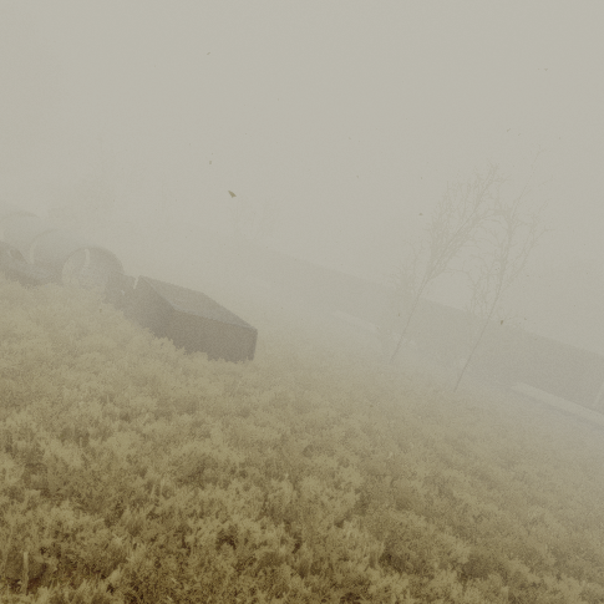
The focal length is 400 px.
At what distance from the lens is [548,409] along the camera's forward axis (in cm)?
2913

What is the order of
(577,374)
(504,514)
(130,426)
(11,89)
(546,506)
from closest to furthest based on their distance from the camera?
(130,426), (504,514), (546,506), (577,374), (11,89)

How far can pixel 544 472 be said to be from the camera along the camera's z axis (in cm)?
1228

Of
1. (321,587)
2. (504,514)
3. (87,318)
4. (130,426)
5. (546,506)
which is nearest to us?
(321,587)

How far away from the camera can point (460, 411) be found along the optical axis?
56.6ft

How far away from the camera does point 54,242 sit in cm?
1701

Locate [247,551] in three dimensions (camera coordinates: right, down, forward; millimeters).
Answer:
(-684, 3131, 4791)

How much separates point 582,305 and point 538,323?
5.03m

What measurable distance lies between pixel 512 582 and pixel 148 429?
6.30 meters

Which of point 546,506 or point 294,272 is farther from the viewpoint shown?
point 294,272

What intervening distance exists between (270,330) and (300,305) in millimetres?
22567

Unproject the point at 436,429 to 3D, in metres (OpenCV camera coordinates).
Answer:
(4.30, 4.09, 12.41)

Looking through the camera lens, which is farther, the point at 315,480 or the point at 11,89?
the point at 11,89

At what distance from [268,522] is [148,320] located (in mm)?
9741

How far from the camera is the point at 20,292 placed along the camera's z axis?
12.1 m

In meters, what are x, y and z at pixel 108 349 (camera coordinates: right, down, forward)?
(-4.68, 1.18, 9.67)

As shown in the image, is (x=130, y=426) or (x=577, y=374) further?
(x=577, y=374)

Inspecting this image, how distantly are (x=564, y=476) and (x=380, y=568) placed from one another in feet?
34.9

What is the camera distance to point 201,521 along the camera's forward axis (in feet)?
15.0
